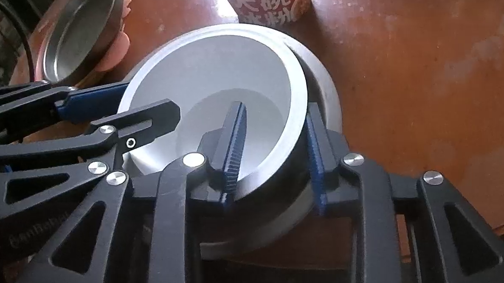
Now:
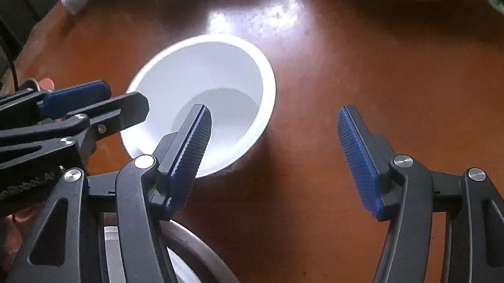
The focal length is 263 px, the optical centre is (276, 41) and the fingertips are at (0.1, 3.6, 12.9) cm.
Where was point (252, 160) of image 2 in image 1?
[302, 21]
